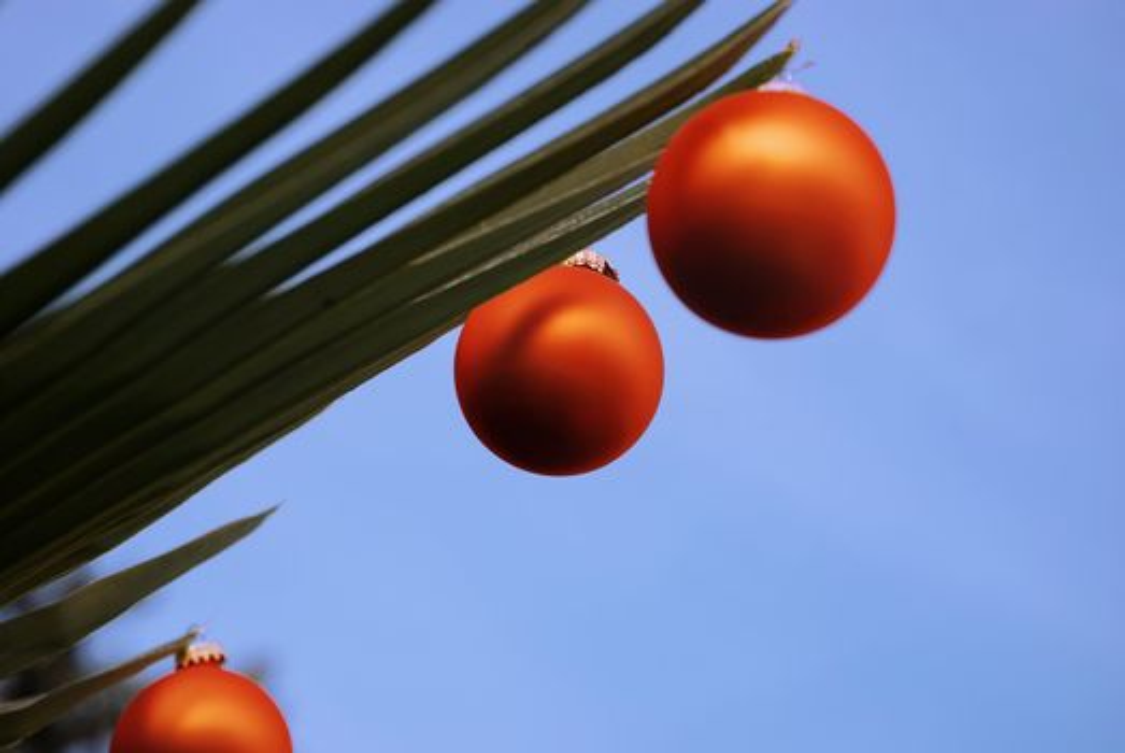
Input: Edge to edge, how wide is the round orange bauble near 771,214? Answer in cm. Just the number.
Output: 5.9
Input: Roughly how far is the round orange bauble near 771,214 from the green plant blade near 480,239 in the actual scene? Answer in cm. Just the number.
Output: 7.7
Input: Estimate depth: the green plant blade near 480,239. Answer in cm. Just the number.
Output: 69.7
